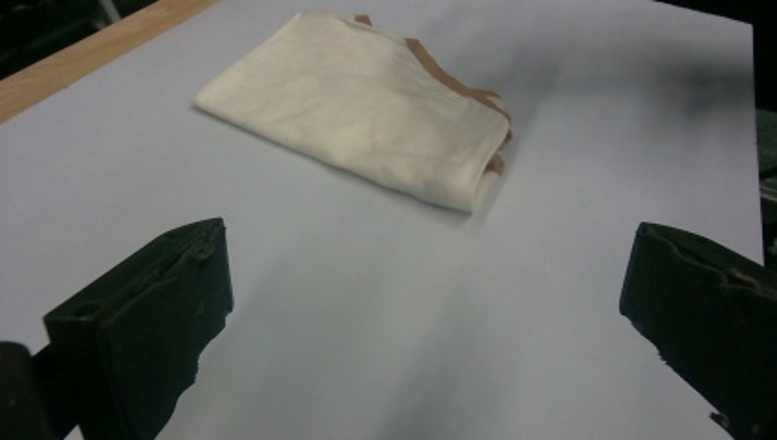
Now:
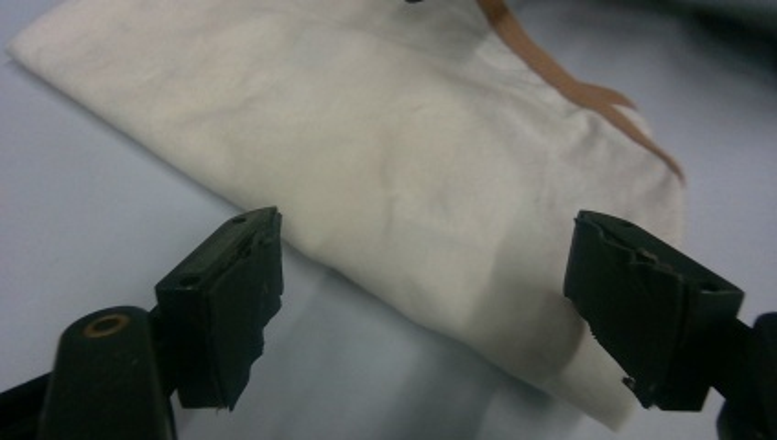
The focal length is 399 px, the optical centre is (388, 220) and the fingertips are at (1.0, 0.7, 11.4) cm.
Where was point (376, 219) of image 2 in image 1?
[368, 149]
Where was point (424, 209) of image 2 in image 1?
[390, 144]
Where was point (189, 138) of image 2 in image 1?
[281, 127]
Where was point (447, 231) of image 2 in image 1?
[401, 151]
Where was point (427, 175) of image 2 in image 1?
[391, 131]
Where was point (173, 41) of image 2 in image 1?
[265, 90]
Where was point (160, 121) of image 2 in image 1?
[266, 122]
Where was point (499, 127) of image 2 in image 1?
[425, 109]
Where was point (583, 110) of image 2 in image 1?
[466, 98]
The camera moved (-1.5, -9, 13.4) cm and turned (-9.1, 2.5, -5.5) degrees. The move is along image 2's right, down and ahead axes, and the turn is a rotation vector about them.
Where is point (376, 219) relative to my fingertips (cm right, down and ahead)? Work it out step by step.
In image 1: (368, 149)
Lens distortion: small
With the camera's turn undone = (368, 149) rotated by (9.1, -2.5, 5.5) degrees = (360, 78)
Parallax in y = 78 − 219 = -141 px
Pixels from centre = 78 − 220 = -142 px
Depth = (focal length × move down − pixels from centre × move ahead) ÷ parallax = (399 × (-9) − (-142) × 13.4) ÷ (-141) = (-3591 − (-1902.8)) ÷ (-141) = -1688.2 ÷ (-141) = 12.0 cm
Right of the camera = (x − centre x) × depth ÷ focal length = (376 − 388) × 12.0 ÷ 399 = -0.4 cm
Down from the camera = (y − centre y) × depth ÷ focal length = (219 − 220) × 12.0 ÷ 399 = 0.0 cm
Offset = (right, down, depth) − fingertips = (-0.4, 0.0, 12.0) − (1.0, 0.7, 11.4) = (-1.4, -0.7, 0.6) cm
Between the fingers? maybe
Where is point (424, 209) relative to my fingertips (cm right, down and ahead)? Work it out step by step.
In image 1: (390, 144)
Lens distortion: small
With the camera's turn undone = (390, 144) rotated by (9.1, -2.5, 5.5) degrees = (383, 75)
Parallax in y = 75 − 209 = -134 px
Pixels from centre = 75 − 220 = -145 px
Depth = (focal length × move down − pixels from centre × move ahead) ÷ parallax = (399 × (-9) − (-145) × 13.4) ÷ (-134) = (-3591 − (-1943)) ÷ (-134) = -1648 ÷ (-134) = 12.3 cm
Right of the camera = (x − centre x) × depth ÷ focal length = (424 − 388) × 12.3 ÷ 399 = 1.1 cm
Down from the camera = (y − centre y) × depth ÷ focal length = (209 − 220) × 12.3 ÷ 399 = -0.3 cm
Offset = (right, down, depth) − fingertips = (1.1, -0.3, 12.3) − (1.0, 0.7, 11.4) = (0.1, -1.0, 0.9) cm
Between the fingers? maybe
